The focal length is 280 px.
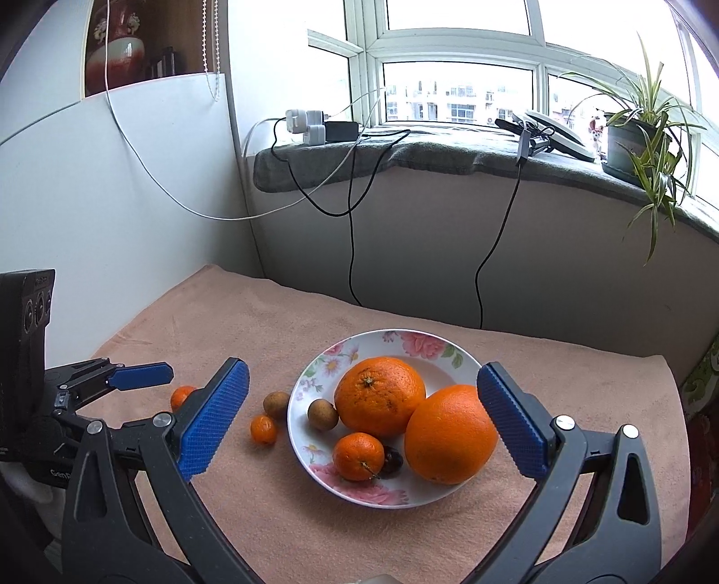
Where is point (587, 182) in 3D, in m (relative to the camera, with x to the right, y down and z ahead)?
(0.323, -0.145, 0.277)

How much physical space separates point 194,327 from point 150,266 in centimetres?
15.7

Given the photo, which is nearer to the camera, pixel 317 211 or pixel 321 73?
pixel 317 211

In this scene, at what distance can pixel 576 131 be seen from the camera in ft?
2.359

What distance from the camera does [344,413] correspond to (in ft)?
0.646

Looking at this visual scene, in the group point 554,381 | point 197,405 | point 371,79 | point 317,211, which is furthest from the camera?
point 371,79

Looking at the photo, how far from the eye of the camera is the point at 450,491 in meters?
0.145

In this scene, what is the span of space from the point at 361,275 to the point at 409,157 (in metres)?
0.235

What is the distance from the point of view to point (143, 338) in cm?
33.0

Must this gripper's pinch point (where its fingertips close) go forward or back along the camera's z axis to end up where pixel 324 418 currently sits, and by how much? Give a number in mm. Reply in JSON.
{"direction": "forward", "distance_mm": 71}

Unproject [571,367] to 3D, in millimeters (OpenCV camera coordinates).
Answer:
(245, 99, 243)

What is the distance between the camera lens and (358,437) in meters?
0.173

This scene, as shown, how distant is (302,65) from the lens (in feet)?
1.900

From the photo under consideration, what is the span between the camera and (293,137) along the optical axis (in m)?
0.528

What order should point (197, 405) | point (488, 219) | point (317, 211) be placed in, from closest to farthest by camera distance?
point (197, 405) < point (488, 219) < point (317, 211)

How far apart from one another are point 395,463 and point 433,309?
34.0 cm

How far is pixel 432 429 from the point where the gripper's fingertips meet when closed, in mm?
71

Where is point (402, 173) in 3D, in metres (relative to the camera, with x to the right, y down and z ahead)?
(0.062, -0.166, 0.393)

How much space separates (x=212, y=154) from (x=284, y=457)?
0.531m

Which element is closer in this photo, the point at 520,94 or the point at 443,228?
the point at 443,228

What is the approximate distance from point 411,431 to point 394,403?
0.028 metres

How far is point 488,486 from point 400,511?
0.075 metres

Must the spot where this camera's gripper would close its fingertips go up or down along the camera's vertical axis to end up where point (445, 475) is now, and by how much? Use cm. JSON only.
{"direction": "down", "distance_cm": 8.1}

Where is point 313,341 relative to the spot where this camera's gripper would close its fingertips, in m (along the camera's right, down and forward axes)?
(-0.059, 0.033, 0.194)

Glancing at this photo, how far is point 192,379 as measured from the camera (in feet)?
0.893

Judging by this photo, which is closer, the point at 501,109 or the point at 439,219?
the point at 439,219

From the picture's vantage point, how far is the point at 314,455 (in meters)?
0.184
